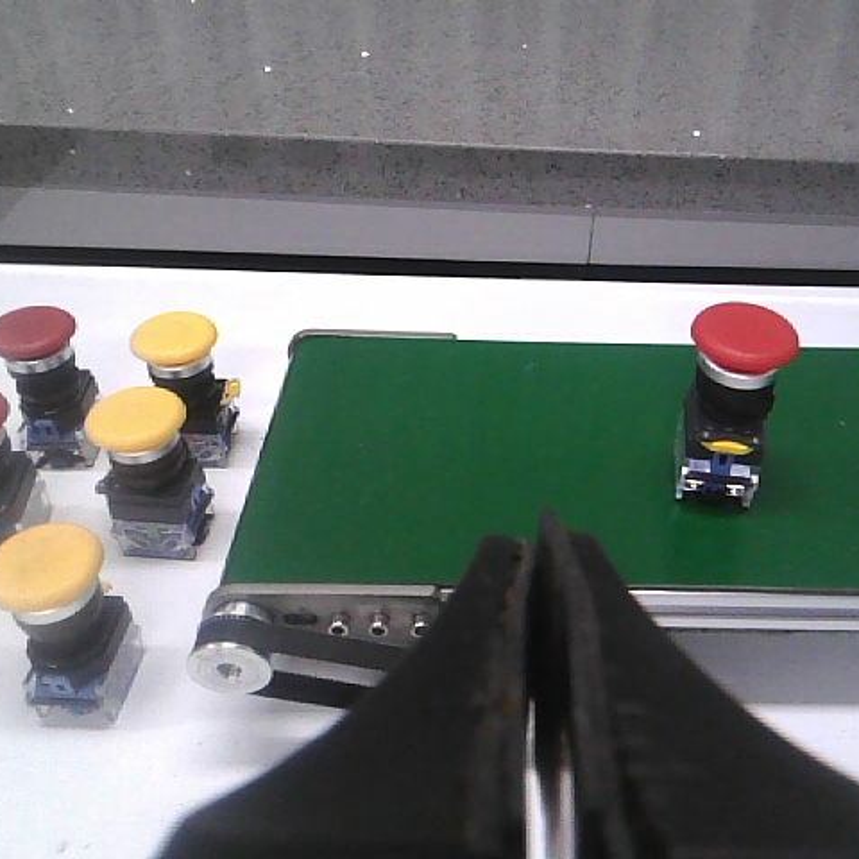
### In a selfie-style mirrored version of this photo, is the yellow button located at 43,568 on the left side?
No.

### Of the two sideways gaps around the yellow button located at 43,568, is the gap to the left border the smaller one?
Yes.

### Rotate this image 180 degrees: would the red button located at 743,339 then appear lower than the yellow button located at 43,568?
Yes.

